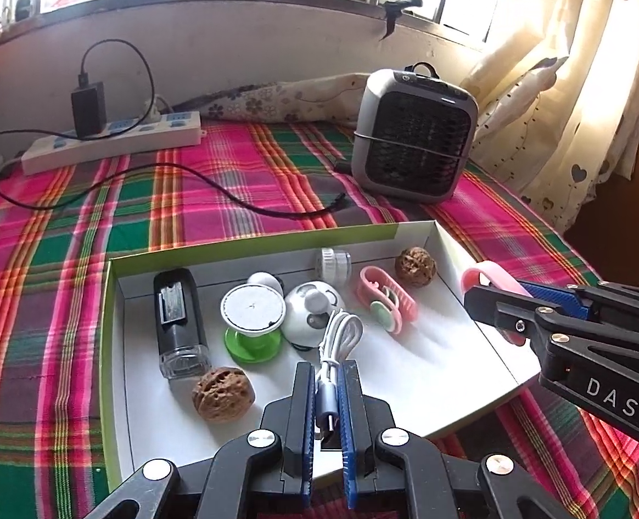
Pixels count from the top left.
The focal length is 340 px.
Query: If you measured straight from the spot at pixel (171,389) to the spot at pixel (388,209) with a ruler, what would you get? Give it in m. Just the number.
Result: 0.256
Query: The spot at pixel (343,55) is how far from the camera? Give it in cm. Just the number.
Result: 49.5
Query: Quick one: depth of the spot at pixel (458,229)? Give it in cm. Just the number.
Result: 32.9
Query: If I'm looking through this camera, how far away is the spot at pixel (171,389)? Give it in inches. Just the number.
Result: 6.2
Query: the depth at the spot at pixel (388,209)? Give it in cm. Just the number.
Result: 33.0
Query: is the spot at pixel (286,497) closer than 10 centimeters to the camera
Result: Yes
